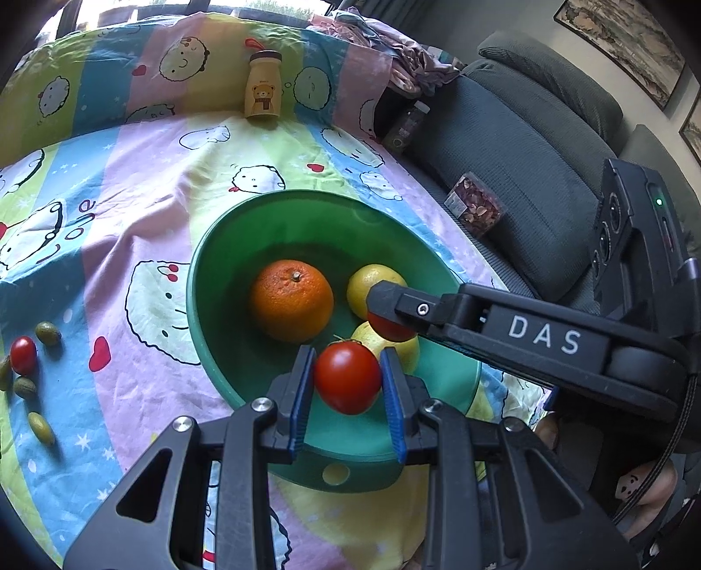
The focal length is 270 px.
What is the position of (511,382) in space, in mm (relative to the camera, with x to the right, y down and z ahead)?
(223, 133, 312)

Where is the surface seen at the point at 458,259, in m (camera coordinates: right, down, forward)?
(0.180, -0.046, 0.428)

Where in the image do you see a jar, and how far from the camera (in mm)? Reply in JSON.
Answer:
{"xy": [405, 124], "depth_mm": 581}

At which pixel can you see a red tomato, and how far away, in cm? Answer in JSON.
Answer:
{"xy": [348, 376], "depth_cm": 10.5}

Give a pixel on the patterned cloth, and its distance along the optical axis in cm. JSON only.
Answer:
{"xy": [131, 197], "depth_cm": 20.2}

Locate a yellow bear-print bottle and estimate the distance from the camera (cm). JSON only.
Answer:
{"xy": [263, 86], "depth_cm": 35.7}

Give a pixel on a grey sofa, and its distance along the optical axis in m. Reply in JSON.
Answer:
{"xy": [525, 175], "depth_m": 0.515}

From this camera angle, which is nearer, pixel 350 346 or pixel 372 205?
pixel 350 346

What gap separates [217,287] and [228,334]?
0.115 feet

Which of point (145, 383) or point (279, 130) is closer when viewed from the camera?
point (145, 383)

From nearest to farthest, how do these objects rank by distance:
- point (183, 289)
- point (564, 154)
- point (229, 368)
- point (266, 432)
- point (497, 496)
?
point (497, 496)
point (266, 432)
point (229, 368)
point (183, 289)
point (564, 154)

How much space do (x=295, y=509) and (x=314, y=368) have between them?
0.354ft

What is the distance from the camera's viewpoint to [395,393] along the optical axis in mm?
87

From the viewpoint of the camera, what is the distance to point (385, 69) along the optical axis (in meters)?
0.487

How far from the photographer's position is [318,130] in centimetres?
48.9

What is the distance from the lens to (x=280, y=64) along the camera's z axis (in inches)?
14.22

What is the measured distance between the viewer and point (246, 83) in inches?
14.25

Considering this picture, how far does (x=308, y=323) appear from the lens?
18.1cm

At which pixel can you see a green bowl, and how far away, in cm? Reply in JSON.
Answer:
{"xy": [211, 271], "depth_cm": 14.9}

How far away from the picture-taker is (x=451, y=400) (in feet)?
0.534

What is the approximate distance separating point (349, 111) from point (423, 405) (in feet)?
2.230

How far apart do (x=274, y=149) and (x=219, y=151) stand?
0.292 feet

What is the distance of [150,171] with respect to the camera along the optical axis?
235 mm
